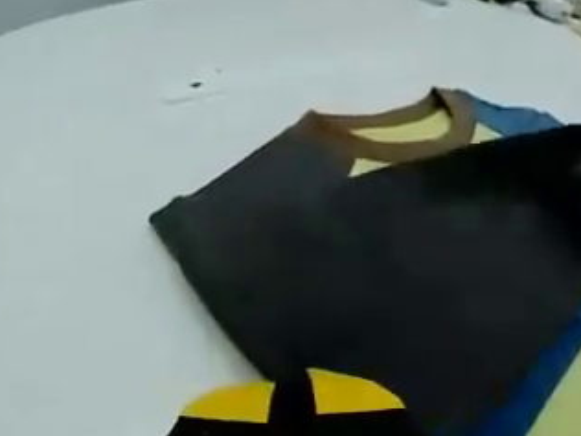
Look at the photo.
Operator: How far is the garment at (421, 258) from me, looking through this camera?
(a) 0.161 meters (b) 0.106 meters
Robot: a
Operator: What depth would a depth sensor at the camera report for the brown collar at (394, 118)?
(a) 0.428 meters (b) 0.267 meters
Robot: b
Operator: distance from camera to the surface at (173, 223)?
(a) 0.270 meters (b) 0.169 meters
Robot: b
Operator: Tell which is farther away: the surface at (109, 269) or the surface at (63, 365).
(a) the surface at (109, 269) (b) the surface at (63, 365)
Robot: a
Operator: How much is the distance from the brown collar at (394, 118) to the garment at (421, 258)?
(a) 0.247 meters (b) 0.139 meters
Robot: b
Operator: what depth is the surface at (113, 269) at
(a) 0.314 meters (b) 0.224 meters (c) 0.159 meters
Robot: c
